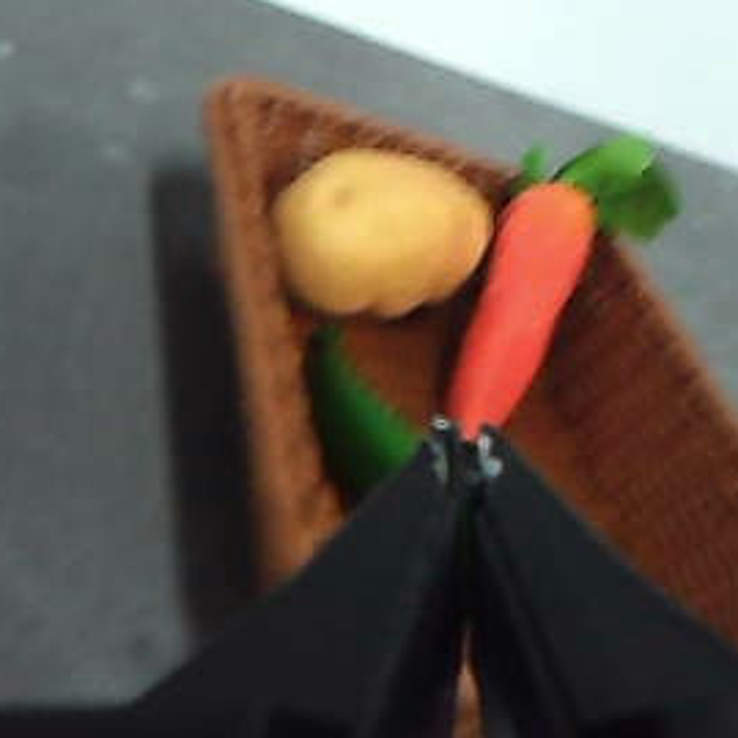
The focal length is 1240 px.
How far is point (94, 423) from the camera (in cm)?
38.3
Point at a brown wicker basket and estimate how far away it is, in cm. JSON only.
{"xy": [624, 421], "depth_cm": 47.5}
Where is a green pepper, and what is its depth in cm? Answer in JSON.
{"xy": [369, 434], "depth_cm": 39.2}
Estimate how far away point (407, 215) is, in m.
0.464
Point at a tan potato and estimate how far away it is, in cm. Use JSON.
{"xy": [379, 229], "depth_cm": 45.7}
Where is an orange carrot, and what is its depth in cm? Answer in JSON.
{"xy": [544, 234], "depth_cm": 50.3}
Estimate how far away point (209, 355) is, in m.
0.443
